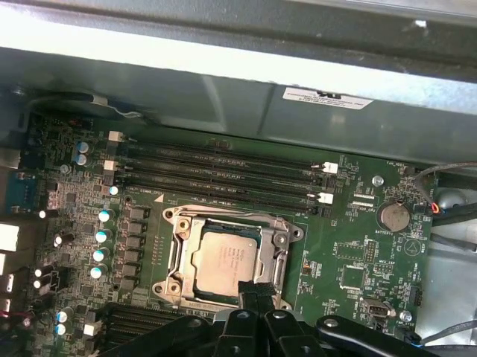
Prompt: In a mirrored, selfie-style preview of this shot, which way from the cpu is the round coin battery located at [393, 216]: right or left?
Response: Left

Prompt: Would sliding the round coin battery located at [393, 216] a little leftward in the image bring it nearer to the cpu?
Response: Yes

